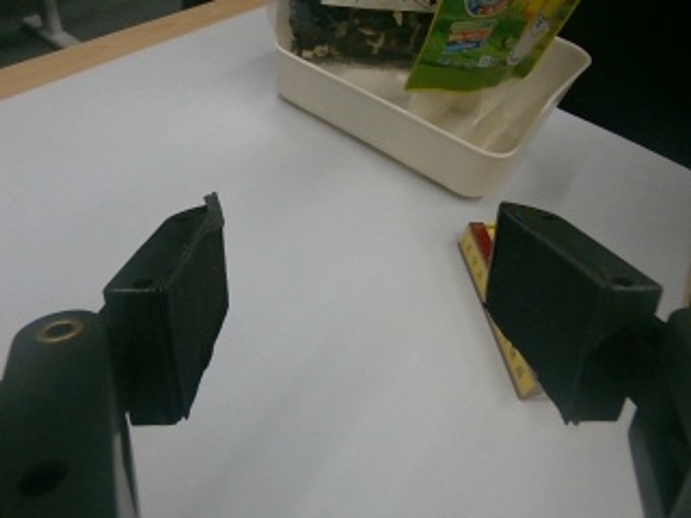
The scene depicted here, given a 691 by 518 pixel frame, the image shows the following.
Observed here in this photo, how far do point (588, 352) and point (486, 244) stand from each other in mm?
243

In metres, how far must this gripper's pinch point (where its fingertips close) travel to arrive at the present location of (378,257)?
0.215

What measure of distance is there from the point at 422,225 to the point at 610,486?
0.195m

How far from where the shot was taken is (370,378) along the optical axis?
26.0 centimetres

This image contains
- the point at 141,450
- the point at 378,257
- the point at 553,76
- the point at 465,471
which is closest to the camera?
the point at 141,450

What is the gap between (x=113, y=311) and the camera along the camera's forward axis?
72 millimetres

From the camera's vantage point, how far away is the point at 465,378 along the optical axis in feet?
0.894

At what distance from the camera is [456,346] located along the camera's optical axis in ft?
0.940

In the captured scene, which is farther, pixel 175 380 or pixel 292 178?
pixel 292 178

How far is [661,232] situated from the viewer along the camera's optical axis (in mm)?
402

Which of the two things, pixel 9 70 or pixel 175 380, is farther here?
pixel 9 70

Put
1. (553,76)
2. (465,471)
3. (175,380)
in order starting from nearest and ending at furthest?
(175,380) → (465,471) → (553,76)

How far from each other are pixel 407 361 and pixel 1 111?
0.353 metres

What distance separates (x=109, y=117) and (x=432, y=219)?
0.267m

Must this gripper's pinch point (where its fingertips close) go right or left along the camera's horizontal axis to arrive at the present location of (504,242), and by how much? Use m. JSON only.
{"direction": "right", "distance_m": 0.034}

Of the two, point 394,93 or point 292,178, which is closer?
point 292,178

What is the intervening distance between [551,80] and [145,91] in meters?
0.347

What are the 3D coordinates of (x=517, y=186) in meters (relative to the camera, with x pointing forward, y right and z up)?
(0.407, 0.147, 0.062)

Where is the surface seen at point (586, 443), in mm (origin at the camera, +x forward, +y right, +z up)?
(261, 132, -102)

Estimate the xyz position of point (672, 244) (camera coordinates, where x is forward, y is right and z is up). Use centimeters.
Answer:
(39.5, 27.0, 1.2)

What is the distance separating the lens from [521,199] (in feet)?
1.298

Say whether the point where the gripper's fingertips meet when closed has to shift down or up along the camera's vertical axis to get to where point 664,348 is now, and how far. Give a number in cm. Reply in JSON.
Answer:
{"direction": "down", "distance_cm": 1.8}

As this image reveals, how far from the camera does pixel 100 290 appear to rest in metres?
0.263

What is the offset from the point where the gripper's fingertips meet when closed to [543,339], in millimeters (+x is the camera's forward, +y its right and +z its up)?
(-16, 37, -20)

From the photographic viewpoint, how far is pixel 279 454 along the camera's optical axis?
0.224 meters

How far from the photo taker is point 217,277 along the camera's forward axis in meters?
0.098

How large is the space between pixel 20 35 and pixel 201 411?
1955mm
